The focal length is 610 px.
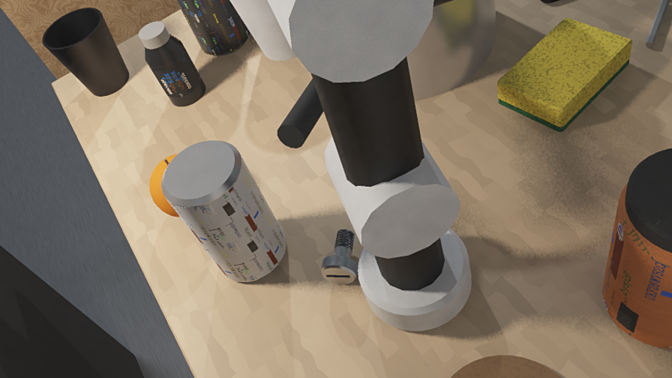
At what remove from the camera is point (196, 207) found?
17.93 inches

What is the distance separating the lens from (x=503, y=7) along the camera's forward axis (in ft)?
2.265

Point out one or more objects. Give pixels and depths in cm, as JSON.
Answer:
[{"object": "can", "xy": [225, 209], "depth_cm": 46.6}, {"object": "bottle", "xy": [172, 65], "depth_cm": 67.5}, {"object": "cup", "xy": [88, 53], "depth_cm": 71.4}]

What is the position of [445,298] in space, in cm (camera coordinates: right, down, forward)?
(8.1, 8.1, 45.3)

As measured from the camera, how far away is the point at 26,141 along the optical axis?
5.880ft

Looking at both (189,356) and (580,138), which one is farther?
(580,138)

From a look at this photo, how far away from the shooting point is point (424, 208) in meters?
0.372

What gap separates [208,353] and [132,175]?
0.809 feet

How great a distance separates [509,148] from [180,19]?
0.499m

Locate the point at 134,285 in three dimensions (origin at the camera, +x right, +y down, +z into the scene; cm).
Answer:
(-44.8, 21.4, 136.8)

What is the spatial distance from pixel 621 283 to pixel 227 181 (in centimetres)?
28.1

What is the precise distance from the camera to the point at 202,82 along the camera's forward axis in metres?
0.725

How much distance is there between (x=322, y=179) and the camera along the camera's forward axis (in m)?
0.598

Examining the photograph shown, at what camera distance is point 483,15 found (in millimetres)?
597

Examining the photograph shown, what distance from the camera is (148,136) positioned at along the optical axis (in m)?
0.702

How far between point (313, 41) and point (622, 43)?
16.60 inches

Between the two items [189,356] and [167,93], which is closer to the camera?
[189,356]

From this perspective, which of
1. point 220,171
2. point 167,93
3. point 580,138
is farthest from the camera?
point 167,93
